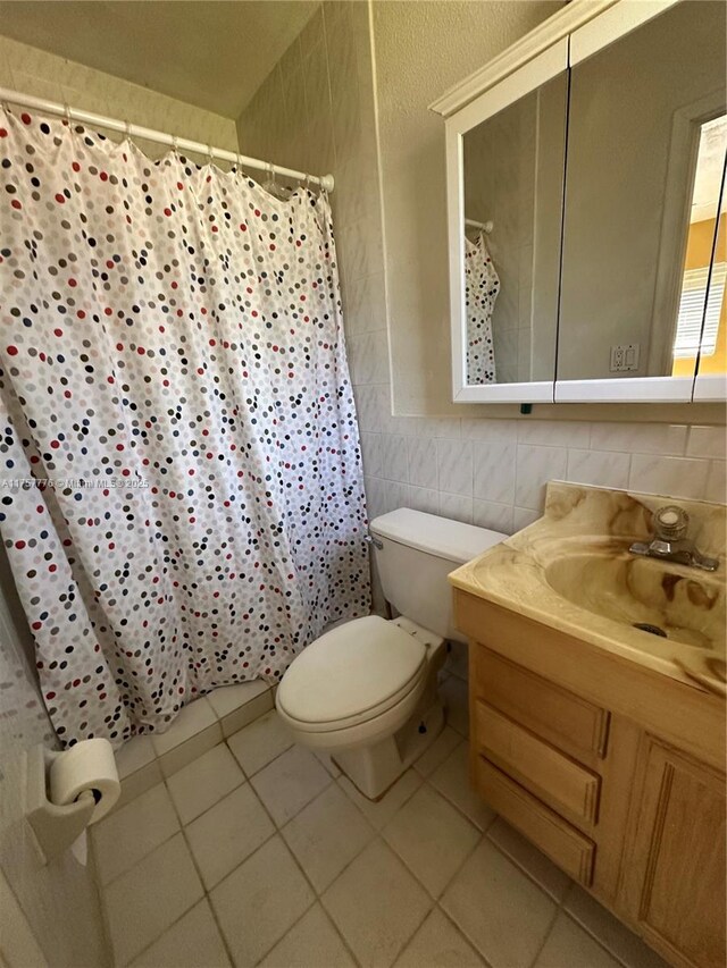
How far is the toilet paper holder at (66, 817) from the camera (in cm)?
62.5
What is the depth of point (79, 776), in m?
0.703
